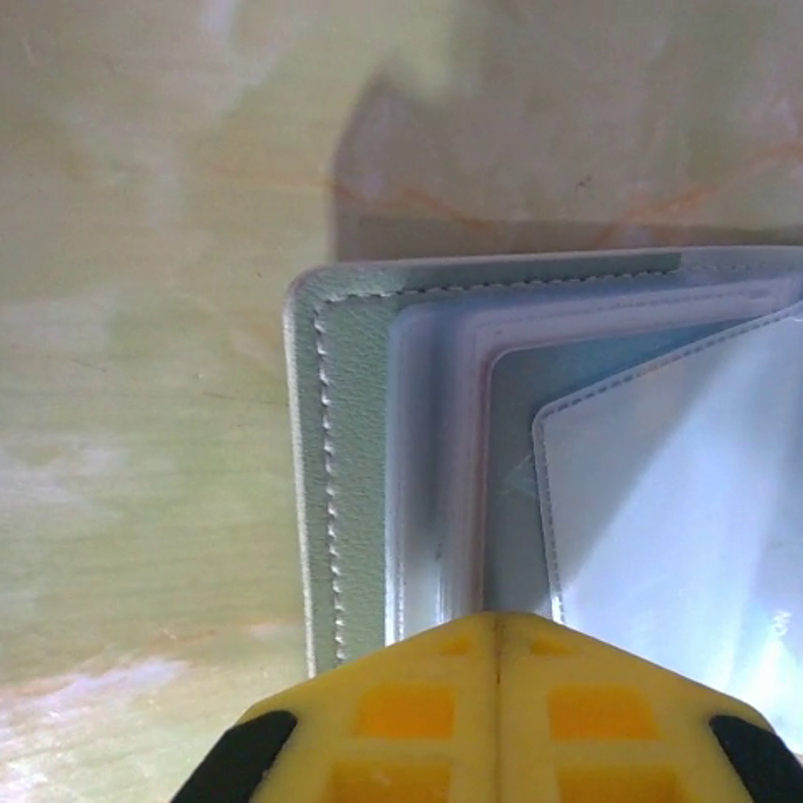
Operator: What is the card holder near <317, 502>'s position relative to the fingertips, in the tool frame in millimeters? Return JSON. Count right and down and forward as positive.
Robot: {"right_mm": -23, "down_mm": -22, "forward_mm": -5}
